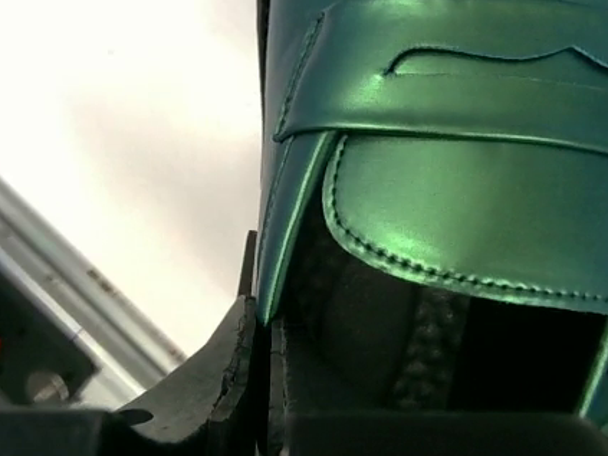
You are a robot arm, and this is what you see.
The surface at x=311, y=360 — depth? 9.7 centimetres
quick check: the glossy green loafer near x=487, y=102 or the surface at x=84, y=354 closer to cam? the glossy green loafer near x=487, y=102
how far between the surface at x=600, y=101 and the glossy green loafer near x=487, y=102 2.0 centimetres
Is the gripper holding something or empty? It seems to be holding the shoe's edge
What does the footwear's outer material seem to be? Glossy leather or faux leather
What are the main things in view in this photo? A shiny green loafer, dark gripper fingers, a white surface
